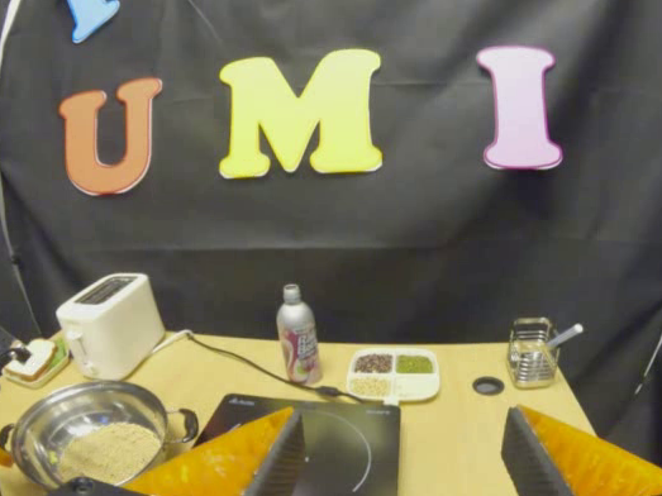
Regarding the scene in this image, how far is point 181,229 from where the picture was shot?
792mm

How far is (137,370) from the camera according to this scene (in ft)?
2.206

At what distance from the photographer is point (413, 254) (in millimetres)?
722

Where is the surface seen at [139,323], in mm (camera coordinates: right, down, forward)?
(-371, 157, 700)

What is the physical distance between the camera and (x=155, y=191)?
0.784 meters

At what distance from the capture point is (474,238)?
69.7 centimetres

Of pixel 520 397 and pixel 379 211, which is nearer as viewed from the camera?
pixel 520 397

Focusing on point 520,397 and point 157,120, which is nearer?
point 520,397

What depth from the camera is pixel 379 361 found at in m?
0.662

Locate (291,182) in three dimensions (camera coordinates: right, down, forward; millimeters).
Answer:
(-74, -136, 735)

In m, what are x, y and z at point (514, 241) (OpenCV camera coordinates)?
(0.334, -0.016, 0.684)

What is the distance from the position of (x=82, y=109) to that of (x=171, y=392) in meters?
0.723

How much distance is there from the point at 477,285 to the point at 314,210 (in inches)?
13.48

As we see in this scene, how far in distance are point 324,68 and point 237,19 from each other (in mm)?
245

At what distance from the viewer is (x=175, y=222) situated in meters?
0.791

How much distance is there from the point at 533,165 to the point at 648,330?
510 millimetres

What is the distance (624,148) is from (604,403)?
0.666 m

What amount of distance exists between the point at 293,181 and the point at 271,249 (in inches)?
5.95

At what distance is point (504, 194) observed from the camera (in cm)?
66.8

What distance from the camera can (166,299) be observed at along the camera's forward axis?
83.1 centimetres

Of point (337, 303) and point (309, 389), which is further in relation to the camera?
point (337, 303)
